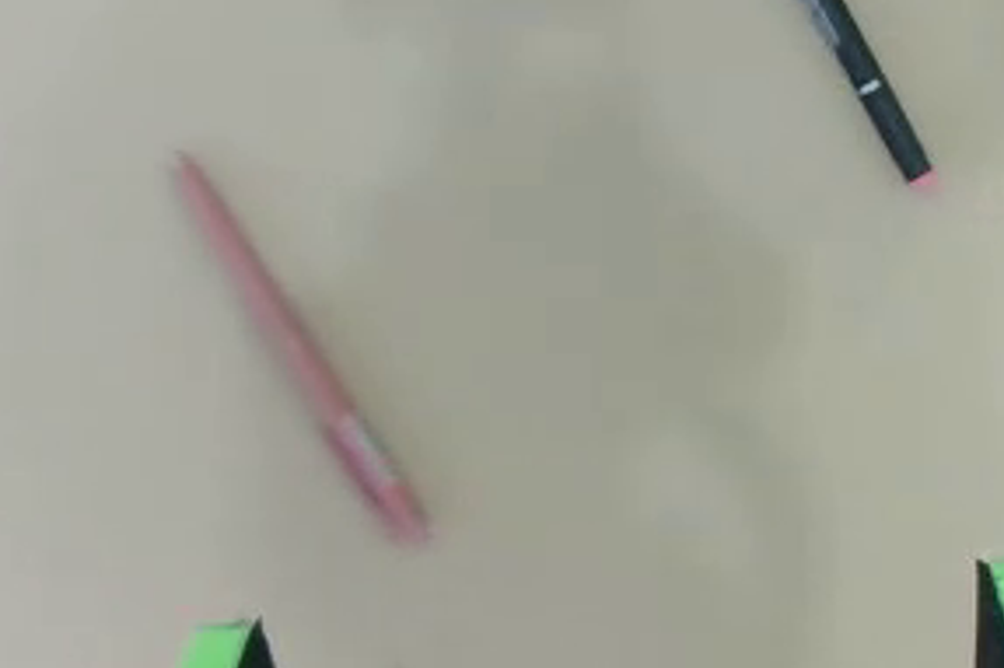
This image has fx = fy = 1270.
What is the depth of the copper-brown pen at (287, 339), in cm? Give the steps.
Real size ≈ 14.2 cm
Opposite edges: (176, 166), (416, 540)
Apparent size = sqrt((416 - 176)^2 + (540 - 166)^2) = 444 px
Depth = focal length * real size / apparent size = 1270 * 14.2 / 444 = 40.6 cm
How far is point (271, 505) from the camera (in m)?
0.400
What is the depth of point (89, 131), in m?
0.388
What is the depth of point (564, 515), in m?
0.403
